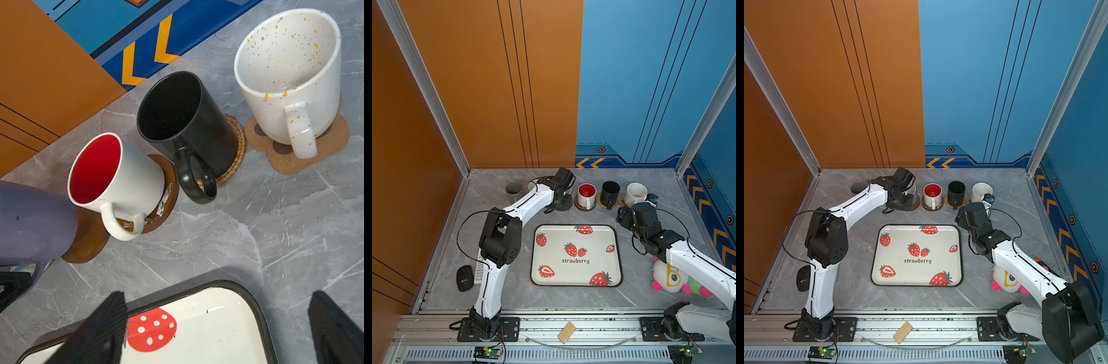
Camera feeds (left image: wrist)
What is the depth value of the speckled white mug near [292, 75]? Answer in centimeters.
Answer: approx. 25.1cm
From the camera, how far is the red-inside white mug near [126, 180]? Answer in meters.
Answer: approx. 0.269m
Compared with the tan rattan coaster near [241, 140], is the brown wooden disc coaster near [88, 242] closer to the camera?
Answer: no
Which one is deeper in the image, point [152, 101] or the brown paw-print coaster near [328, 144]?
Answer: point [152, 101]
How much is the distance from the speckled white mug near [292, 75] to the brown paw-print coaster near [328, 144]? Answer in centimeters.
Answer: approx. 8.7cm
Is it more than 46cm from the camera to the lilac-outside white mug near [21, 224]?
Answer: no
